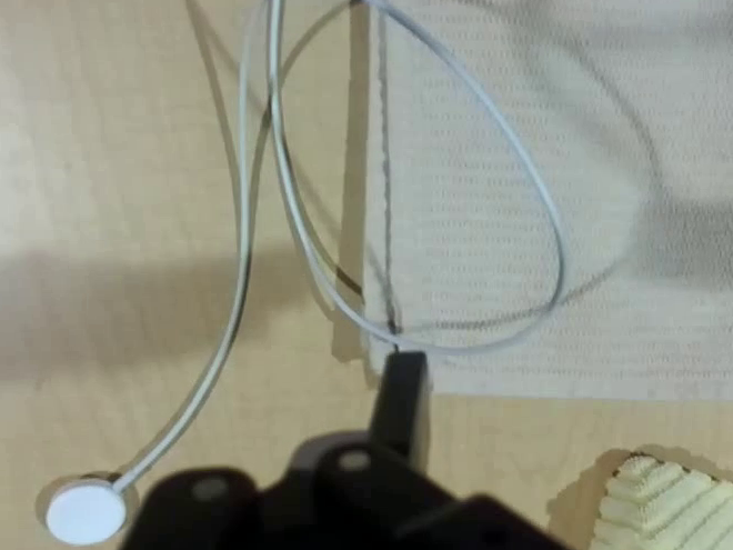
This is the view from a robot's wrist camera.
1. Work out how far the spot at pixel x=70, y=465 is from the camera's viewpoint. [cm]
34.8 centimetres
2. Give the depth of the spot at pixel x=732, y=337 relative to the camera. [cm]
32.5 centimetres
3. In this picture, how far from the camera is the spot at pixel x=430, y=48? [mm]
310 millimetres
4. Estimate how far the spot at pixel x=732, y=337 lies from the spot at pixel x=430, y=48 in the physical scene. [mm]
171 millimetres
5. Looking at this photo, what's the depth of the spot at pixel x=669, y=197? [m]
0.318 metres
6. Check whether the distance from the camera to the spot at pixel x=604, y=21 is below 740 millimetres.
yes
